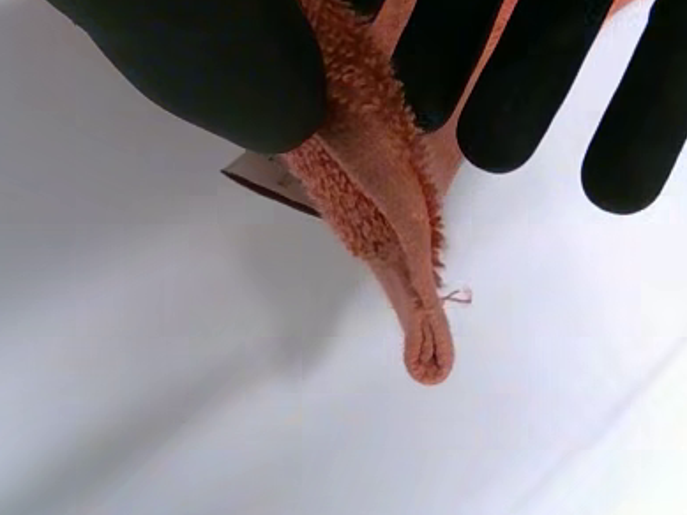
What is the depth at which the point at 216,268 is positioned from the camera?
0.19 metres

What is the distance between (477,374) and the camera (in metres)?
0.23

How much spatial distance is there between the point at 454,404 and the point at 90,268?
118mm

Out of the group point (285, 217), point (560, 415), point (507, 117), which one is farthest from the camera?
point (560, 415)

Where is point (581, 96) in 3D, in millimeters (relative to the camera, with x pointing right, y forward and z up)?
(93, 260, 63)

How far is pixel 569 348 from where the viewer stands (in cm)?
25.2

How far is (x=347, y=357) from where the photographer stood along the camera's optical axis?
8.21 inches

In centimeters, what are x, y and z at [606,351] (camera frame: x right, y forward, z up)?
(10.0, 26.1, -3.6)

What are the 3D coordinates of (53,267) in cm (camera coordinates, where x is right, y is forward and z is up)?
(-6.9, 17.4, -0.2)

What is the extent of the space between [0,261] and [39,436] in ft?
0.14

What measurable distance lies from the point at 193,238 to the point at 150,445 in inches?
2.06

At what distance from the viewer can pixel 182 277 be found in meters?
0.19

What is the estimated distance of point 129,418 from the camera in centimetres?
18.0

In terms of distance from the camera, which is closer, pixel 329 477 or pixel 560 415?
pixel 329 477

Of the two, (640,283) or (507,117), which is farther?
(640,283)

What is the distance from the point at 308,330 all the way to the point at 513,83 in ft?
0.33

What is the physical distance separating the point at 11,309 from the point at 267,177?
70mm

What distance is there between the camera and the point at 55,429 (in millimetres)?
173

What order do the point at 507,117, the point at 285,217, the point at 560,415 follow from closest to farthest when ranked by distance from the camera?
the point at 507,117
the point at 285,217
the point at 560,415

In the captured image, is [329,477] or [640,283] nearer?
[329,477]

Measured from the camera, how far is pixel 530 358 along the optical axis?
0.24 m

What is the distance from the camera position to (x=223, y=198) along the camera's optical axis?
0.19 metres
